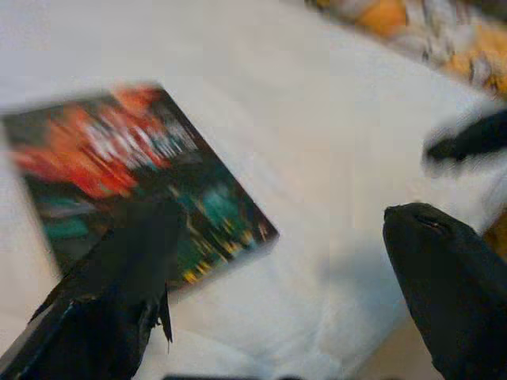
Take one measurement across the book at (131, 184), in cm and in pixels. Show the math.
Actual span ≈ 13.6 cm
Endpoints: (41, 224), (212, 150)
Apparent span = √((212 − 41)² + (224 − 150)²) = 186 px
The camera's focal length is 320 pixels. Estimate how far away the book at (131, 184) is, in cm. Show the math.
Distance from the camera = focal length × actual span / apparent span = 320 × 13.6 / 186 = 23.4 cm
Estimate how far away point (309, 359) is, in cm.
22.0
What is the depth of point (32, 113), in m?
0.258
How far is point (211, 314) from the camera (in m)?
0.202
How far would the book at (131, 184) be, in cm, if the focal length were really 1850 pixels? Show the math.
Distance from the camera = focal length × actual span / apparent span = 1850 × 13.6 / 186 = 135.3 cm
